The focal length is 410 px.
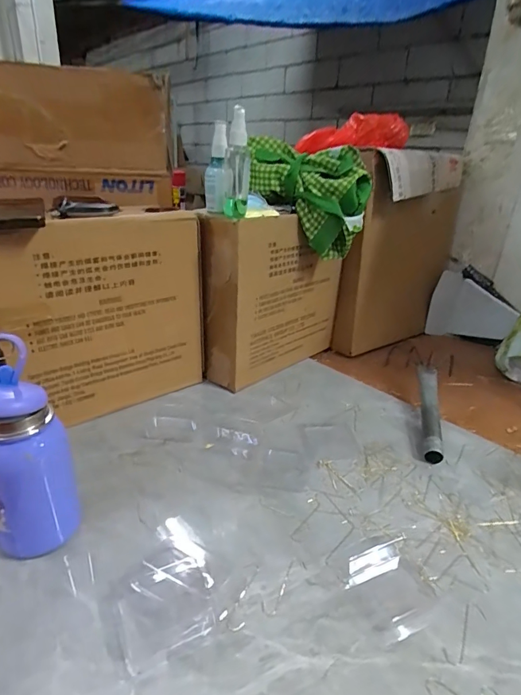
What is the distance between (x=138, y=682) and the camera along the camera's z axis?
0.300 m

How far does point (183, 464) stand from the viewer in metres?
0.521

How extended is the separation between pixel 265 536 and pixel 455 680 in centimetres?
18.9

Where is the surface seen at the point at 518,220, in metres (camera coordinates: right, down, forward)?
(0.546, -0.269, 0.876)

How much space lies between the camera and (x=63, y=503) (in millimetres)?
395

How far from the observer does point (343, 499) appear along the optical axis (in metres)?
0.478

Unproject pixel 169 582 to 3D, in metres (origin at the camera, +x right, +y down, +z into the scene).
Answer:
(-0.081, 0.209, 0.369)

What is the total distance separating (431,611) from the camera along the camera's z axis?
0.358m

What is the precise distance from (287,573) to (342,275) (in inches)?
22.48

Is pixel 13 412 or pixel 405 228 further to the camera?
pixel 405 228

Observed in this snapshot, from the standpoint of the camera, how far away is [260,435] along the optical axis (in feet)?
1.902

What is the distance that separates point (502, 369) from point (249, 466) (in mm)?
567

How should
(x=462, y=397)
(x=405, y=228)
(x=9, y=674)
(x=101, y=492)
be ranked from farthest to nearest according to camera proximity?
1. (x=405, y=228)
2. (x=462, y=397)
3. (x=101, y=492)
4. (x=9, y=674)

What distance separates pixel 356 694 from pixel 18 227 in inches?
20.64

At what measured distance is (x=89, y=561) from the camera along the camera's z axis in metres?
0.385

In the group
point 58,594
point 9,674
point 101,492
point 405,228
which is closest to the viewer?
point 9,674

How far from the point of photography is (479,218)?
944 mm

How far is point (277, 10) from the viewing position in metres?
2.095

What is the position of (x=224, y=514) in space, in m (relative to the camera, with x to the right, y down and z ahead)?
(-0.039, 0.179, 0.446)

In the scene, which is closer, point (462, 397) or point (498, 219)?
point (462, 397)

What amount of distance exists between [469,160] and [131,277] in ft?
2.610

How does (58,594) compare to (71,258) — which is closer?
(58,594)

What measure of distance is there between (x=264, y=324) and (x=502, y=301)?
587 mm
